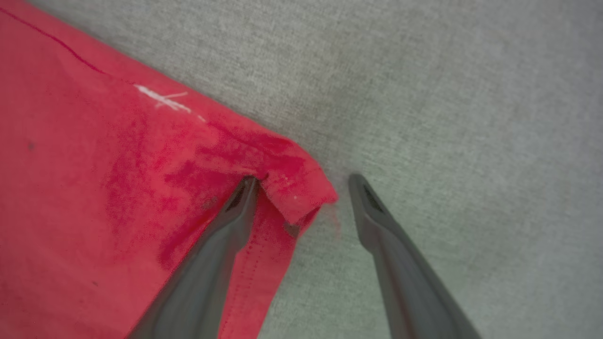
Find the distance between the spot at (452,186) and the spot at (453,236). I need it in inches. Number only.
1.0
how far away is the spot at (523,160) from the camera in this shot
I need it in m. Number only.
0.107
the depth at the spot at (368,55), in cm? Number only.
9.3
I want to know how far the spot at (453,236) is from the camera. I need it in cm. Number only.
11.1
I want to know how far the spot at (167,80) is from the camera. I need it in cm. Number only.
8.9
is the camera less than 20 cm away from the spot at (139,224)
Yes.
